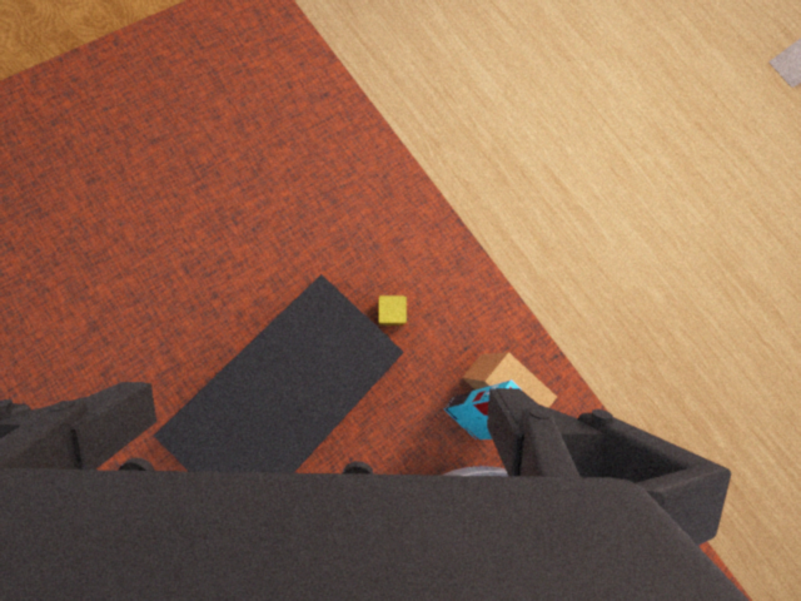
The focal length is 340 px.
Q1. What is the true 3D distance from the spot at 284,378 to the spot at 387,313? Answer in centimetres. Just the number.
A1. 10.6

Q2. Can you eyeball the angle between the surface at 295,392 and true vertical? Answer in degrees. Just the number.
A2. 90

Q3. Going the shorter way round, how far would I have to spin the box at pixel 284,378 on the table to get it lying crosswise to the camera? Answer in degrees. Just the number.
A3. 47

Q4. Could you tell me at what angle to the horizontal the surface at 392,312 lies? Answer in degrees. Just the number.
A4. 0

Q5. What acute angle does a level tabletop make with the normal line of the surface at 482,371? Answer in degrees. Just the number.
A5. 0

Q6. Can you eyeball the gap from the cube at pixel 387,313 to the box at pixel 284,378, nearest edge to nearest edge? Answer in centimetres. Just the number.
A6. 0.5

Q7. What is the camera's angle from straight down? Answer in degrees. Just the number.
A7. 12

